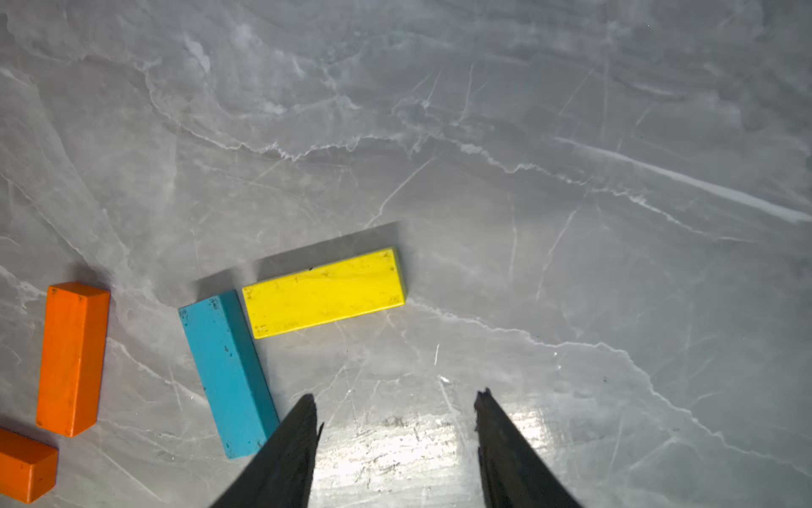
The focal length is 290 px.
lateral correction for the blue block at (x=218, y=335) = Left
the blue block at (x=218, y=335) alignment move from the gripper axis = Left 10.5 cm, then down 2.8 cm
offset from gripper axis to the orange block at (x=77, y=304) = Left 20.0 cm, then down 2.0 cm
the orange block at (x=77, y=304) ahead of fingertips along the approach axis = 7.9 cm
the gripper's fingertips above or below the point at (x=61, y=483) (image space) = Above
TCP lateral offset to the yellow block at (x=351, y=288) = Left 2.6 cm
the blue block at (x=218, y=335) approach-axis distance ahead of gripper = 6.4 cm
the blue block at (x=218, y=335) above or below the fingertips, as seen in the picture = Above
